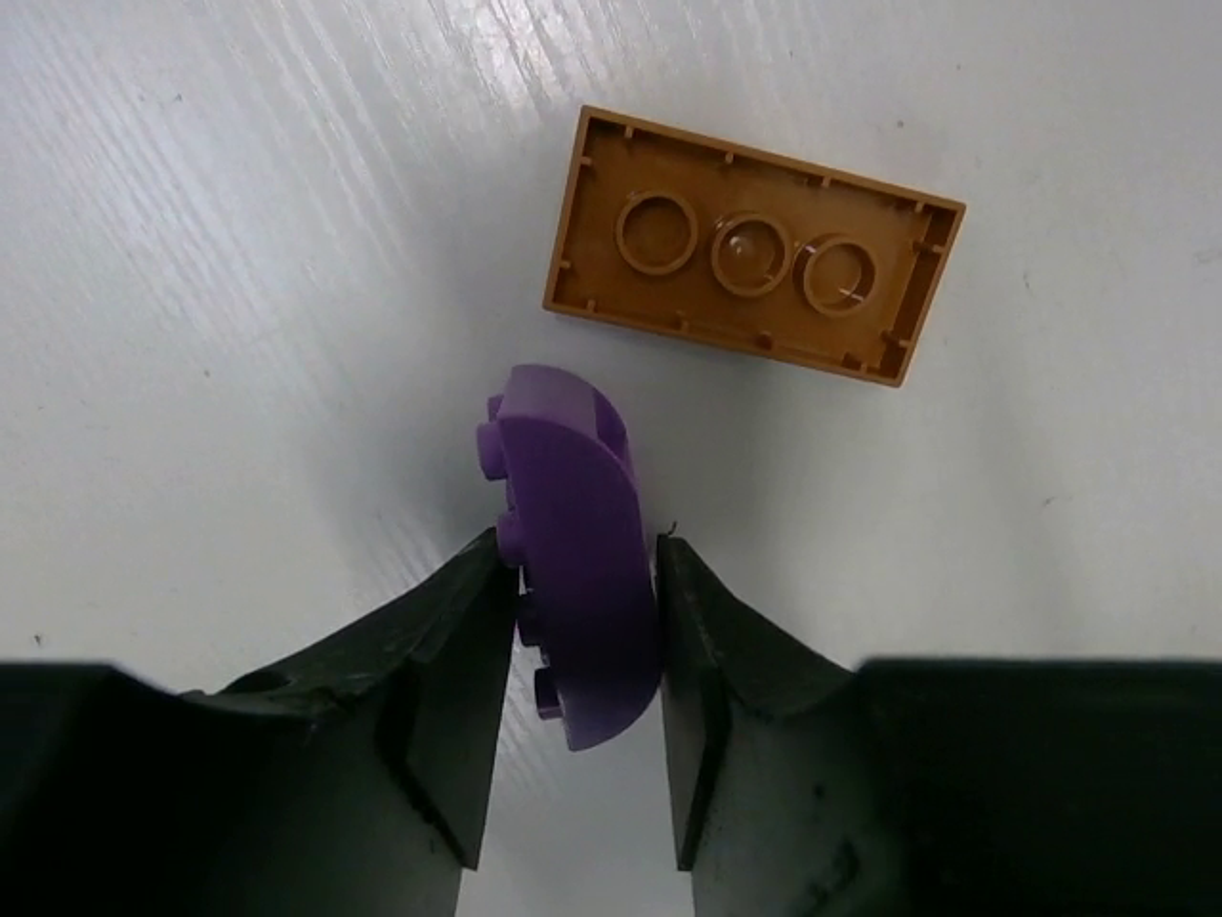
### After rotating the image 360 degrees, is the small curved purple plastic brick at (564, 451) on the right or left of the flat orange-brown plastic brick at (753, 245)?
left

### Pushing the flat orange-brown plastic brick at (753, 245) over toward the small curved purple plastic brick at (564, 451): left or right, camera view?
left

